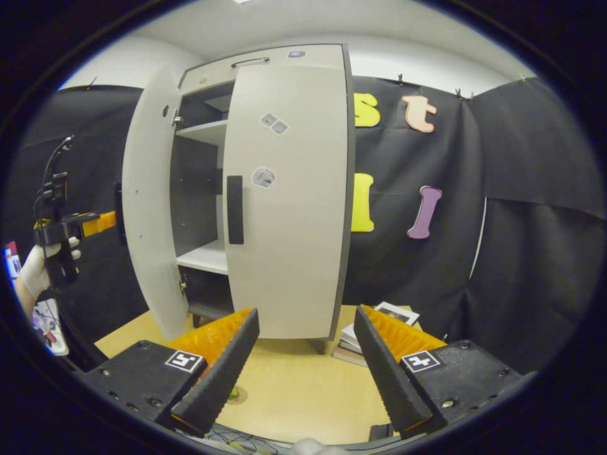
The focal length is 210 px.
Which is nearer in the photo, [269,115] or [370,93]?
[269,115]

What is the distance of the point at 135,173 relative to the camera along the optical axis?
335mm

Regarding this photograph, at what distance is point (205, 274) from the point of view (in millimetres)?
703

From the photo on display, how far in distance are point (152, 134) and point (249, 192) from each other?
33.2cm

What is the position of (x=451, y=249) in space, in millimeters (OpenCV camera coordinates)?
(800, 132, 875)

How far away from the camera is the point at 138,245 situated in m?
0.370

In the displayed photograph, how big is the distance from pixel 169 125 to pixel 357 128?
0.832m

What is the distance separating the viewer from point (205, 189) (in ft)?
2.218

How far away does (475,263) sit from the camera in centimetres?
82.7

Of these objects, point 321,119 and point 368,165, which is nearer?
point 321,119

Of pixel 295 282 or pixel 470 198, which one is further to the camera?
pixel 470 198

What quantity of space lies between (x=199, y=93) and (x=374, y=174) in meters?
0.833

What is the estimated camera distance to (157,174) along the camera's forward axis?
16.34 inches

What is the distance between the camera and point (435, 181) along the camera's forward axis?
0.841 meters

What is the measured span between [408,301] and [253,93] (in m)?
1.258

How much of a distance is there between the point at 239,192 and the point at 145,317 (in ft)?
2.614

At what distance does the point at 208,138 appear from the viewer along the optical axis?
57.2 cm

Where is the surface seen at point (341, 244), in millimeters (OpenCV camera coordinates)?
(81, 42, 424)

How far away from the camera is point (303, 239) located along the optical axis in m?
0.424

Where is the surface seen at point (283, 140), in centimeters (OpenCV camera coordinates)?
(-4.0, -20.1, 37.7)

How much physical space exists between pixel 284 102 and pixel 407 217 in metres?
0.822
